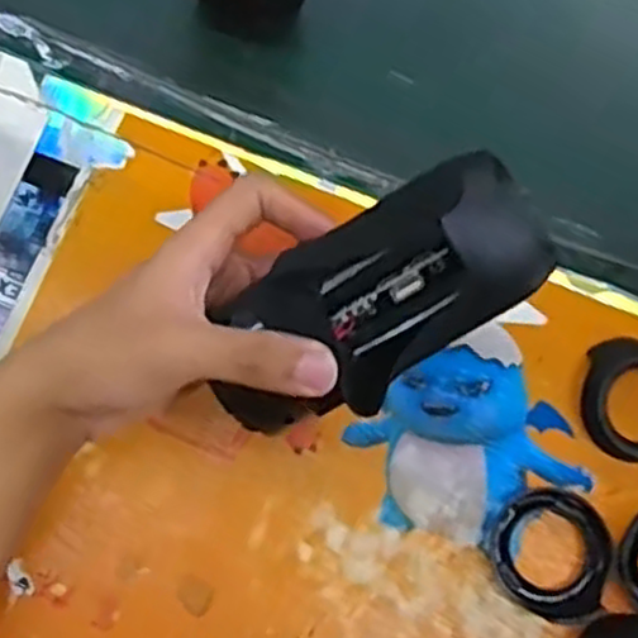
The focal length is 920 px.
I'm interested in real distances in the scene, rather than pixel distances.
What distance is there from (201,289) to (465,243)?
11.3 cm

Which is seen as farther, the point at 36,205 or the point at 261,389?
the point at 36,205

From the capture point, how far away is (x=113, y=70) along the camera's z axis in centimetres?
52.3

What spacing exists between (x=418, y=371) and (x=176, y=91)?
211 mm

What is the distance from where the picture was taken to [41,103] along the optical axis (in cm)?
51.9

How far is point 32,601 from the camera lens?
45.1cm

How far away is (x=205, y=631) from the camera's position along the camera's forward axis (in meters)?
0.46

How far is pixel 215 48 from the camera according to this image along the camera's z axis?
1.857 feet

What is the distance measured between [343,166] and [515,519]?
21.7 centimetres

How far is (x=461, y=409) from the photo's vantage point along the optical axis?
1.645 feet

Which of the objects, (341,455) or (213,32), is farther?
(213,32)

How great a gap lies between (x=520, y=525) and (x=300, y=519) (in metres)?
0.12

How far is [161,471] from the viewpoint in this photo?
0.48 meters

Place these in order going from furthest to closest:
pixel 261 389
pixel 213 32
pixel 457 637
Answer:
pixel 213 32
pixel 457 637
pixel 261 389

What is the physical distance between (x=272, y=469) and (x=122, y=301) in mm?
144

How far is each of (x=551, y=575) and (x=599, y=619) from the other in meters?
0.03

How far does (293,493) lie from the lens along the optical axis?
19.01 inches

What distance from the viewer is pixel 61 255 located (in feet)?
1.62

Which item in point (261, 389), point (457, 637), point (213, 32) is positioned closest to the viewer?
point (261, 389)

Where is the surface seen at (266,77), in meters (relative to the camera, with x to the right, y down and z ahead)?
(-0.032, -0.146, 0.556)

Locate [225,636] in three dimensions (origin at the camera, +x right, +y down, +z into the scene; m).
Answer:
(-0.047, 0.161, 0.461)

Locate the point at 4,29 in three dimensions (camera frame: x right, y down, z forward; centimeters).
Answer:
(-18.2, -16.8, 52.2)
